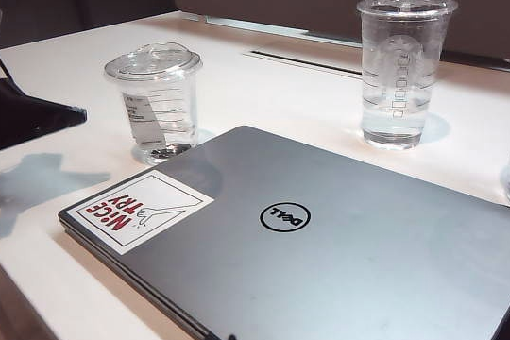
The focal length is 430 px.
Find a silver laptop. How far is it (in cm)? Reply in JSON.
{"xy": [365, 282], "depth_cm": 27.5}
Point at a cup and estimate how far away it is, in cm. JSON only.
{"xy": [405, 25], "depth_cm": 39.6}
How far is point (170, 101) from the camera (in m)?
0.435
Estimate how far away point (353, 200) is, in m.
0.353
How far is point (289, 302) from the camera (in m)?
0.264
